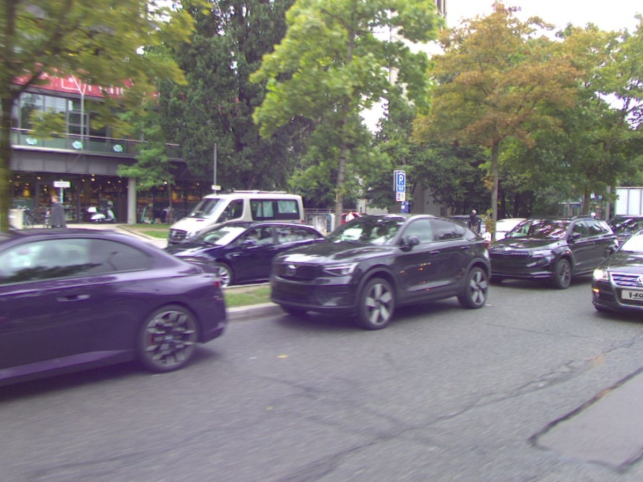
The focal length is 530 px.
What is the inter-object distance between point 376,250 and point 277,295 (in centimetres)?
159

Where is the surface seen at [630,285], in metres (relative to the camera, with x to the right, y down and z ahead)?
(4.48, 0.61, 8.19)

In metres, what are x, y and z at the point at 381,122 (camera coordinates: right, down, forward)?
(6.13, -11.79, 54.94)

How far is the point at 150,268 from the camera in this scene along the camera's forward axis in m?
5.23

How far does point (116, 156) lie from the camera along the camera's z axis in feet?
108

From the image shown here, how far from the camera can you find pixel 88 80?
7.10 m

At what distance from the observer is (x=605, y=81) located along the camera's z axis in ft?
56.9

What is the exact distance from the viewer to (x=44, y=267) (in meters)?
5.69

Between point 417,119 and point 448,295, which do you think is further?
point 417,119

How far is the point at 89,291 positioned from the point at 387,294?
4.26m

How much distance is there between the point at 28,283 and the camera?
14.2 feet

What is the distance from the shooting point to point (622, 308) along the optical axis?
27.8ft

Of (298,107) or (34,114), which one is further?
(298,107)

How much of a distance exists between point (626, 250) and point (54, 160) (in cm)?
2996

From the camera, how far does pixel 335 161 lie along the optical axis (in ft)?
39.3

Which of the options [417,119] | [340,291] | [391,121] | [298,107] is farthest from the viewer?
[391,121]

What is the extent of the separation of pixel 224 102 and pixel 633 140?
17.9m

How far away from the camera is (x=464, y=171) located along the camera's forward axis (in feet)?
173

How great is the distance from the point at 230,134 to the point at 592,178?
1686 cm

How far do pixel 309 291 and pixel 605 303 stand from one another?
466cm

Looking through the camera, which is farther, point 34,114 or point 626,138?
point 626,138

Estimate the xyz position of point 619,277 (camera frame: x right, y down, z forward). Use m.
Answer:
(4.46, 0.53, 8.45)

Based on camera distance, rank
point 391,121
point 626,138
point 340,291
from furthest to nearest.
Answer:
point 391,121, point 626,138, point 340,291
